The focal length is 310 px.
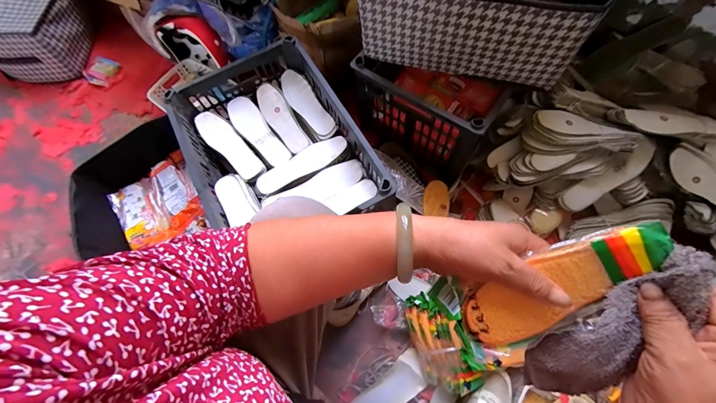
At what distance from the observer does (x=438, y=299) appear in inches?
11.48

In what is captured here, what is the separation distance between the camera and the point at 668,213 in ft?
2.454

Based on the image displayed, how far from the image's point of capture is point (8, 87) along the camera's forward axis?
1279 millimetres

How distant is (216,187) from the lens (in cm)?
66.2

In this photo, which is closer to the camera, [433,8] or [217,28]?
[433,8]

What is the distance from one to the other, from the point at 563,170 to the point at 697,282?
1.944ft

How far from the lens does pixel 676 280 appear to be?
21.3 cm

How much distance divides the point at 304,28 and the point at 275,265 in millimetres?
682

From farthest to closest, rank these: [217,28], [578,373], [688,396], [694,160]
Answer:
[217,28] → [694,160] → [578,373] → [688,396]

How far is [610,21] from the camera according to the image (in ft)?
2.643

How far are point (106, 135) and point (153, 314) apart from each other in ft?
3.816

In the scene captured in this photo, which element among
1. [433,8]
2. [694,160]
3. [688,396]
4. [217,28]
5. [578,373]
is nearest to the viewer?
[688,396]

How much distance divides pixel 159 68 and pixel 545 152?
1.259m

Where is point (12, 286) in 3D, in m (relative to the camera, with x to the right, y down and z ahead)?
(-0.198, 0.049, 0.175)

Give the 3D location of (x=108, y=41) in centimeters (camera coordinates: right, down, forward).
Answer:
(-97.6, -62.3, 119.3)

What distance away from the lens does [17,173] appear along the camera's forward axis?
107.5 centimetres

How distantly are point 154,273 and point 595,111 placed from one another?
0.909 meters

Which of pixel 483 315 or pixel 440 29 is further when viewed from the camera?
pixel 440 29

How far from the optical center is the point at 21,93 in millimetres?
1266

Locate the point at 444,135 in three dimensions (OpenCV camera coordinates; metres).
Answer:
(0.206, -0.157, 0.726)

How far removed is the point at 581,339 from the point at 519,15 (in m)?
0.499

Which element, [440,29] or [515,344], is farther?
[440,29]

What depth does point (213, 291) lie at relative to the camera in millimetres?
257
